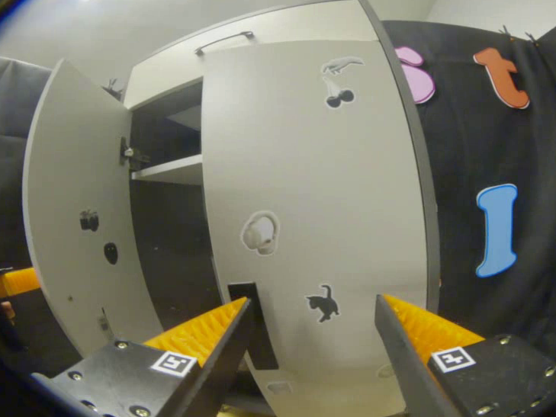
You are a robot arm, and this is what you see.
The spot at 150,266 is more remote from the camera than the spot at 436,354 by 389 millimeters.
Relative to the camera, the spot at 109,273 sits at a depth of 338 millimeters.
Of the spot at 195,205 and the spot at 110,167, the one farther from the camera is the spot at 195,205.
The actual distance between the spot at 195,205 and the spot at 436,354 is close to 655 millimeters.
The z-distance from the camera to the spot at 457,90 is 463 millimeters.
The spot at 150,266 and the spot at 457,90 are 906 millimeters apart.
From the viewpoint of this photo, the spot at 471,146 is 472 millimeters away.
